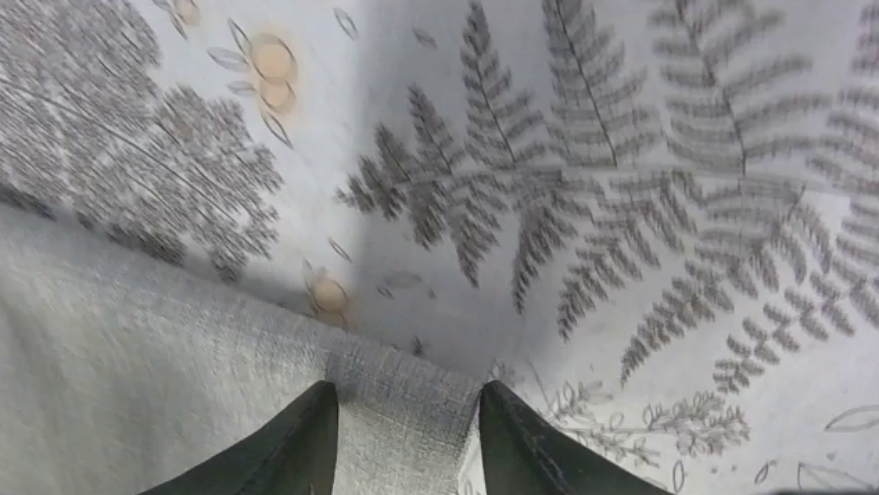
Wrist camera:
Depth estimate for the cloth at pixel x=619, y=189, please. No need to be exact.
Looks like 128 millimetres.
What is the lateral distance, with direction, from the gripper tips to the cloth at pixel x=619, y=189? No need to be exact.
45 millimetres right, more or less.
